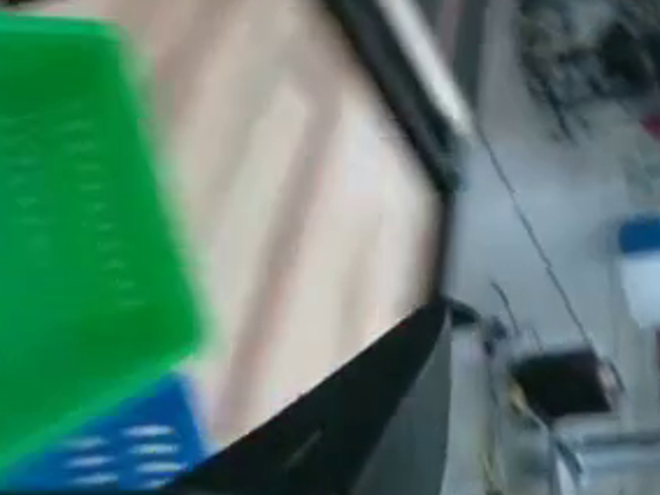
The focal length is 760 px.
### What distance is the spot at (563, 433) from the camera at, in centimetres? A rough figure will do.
~359 cm

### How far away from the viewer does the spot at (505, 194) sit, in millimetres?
~3826 mm

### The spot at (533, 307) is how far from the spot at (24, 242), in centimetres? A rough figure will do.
~382 cm

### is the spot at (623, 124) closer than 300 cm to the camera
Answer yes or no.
No

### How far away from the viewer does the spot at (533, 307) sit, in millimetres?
~3911 mm

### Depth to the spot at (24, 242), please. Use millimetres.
~298 mm

